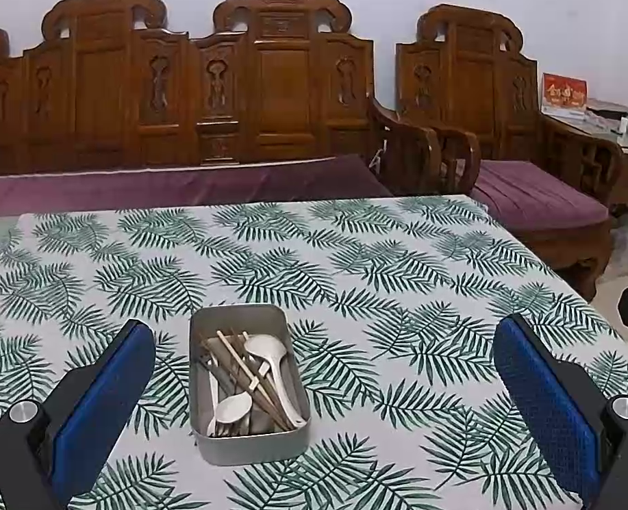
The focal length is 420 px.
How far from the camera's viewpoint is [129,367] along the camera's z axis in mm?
106

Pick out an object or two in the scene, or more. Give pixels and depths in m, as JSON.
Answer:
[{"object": "carved wooden sofa", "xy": [162, 107], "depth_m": 1.414}, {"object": "table", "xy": [395, 285], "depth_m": 0.695}, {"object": "grey metal tin", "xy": [249, 385], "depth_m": 0.497}]

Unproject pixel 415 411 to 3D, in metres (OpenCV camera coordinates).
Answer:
(0.119, 0.190, 0.472)

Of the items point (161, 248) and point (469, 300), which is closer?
point (469, 300)

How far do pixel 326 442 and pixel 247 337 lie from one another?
0.194 meters

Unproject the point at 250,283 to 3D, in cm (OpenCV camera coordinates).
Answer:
(-10.3, 4.8, 68.5)

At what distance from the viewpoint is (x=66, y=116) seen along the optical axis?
1.346 meters

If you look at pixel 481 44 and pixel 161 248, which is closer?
pixel 161 248

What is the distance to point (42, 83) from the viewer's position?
1288mm

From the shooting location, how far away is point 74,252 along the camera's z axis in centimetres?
72.8

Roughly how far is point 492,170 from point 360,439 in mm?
1339

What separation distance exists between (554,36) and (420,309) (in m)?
1.754

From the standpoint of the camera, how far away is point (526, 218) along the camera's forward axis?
116.8cm

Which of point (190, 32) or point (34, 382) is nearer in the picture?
point (34, 382)

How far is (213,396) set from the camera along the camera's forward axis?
47.2cm

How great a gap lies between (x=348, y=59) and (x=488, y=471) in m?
1.469

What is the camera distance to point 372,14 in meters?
1.452

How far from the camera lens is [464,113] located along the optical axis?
1613mm
